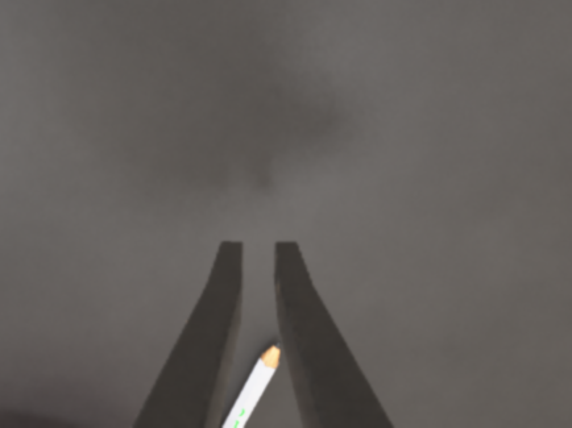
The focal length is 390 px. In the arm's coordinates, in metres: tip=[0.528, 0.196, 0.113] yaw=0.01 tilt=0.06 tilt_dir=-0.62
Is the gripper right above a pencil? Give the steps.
Pencil: pixel (253, 387)
Going straight down, the gripper lands at: (252, 194)
Offset right in the image ≈ 0.001 m
Offset up in the image ≈ -0.100 m
Image right, in the arm's axes = (cos(yaw), sin(yaw)) = (cos(0.01), sin(0.01)) = (1.000, 0.010)
Image up, in the arm's axes = (-sin(yaw), cos(yaw)) = (-0.010, 1.000)
Move = offset right × image right + offset up × image up = 0.001 × (1.000, 0.010) + (-0.100) × (-0.010, 1.000) = (0.002, -0.100) m
Target = tip + move = (0.528, 0.196) + (0.002, -0.100) = (0.530, 0.096) m
Length of the move = √(0.002² + (-0.100)²) = 0.100 m
Lined up (within 0.02 m)? 0.100 ≥ 0.02, so no
